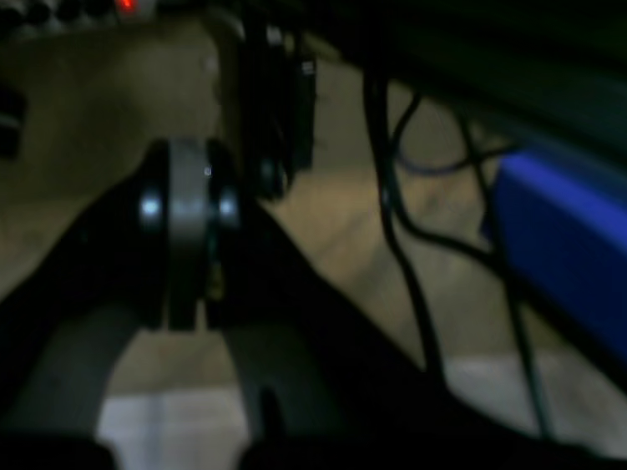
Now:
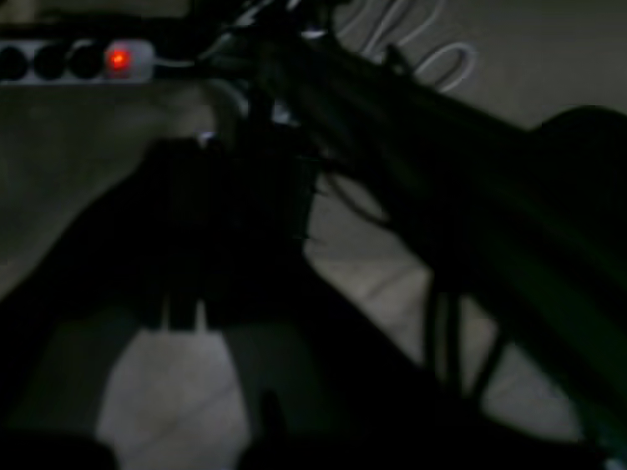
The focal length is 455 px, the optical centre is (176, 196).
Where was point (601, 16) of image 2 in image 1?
out of view
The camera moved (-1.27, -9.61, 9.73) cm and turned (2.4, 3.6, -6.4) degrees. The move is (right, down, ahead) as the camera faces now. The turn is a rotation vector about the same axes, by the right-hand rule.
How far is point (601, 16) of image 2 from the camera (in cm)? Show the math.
Match in image 1: out of view, so can't triangulate
Estimated depth: about 66.6 cm
